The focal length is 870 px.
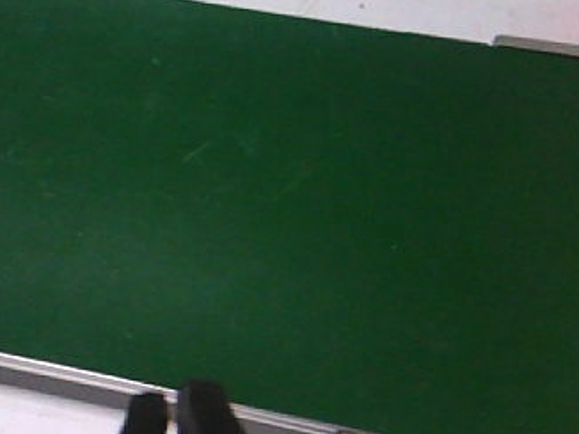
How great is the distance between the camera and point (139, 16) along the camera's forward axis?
33.2cm

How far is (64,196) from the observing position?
0.304 metres

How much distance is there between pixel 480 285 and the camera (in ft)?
0.996

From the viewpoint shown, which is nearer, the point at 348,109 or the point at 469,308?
the point at 469,308

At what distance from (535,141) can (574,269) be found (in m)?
0.047

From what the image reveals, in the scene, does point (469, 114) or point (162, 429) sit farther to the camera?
point (469, 114)

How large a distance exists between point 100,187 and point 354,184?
90 mm

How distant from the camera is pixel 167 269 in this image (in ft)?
0.974

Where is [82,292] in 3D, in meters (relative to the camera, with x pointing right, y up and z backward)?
(-0.070, -0.026, -0.292)

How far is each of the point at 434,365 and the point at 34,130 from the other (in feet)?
0.531

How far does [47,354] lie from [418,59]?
0.561 feet

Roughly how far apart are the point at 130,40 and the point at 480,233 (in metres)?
0.145

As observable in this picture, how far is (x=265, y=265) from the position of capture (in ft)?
0.985

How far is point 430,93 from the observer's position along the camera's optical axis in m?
0.328

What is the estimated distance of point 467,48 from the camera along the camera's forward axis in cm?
33.5

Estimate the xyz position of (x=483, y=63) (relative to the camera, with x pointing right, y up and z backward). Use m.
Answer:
(0.070, 0.056, -0.333)

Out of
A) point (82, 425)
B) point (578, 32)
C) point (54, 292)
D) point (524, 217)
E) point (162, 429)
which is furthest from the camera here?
point (578, 32)

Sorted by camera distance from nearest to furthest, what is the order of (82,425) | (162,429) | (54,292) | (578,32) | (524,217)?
(162,429) → (54,292) → (524,217) → (82,425) → (578,32)

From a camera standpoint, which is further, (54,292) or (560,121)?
(560,121)

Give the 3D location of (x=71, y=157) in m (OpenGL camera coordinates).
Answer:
(-0.078, 0.022, -0.309)

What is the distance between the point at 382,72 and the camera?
0.330 meters

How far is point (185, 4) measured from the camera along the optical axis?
0.335 m

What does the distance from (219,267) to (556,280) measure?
0.366 feet
